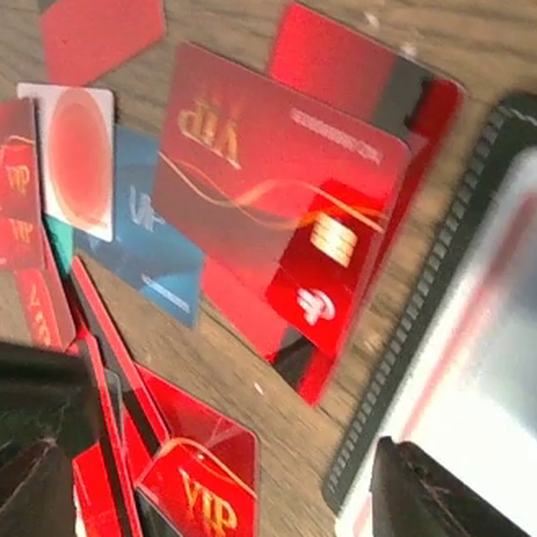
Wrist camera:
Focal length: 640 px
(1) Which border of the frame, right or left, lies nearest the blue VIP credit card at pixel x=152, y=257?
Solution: left
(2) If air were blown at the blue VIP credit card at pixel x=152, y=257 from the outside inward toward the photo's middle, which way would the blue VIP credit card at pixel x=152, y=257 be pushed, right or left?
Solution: right
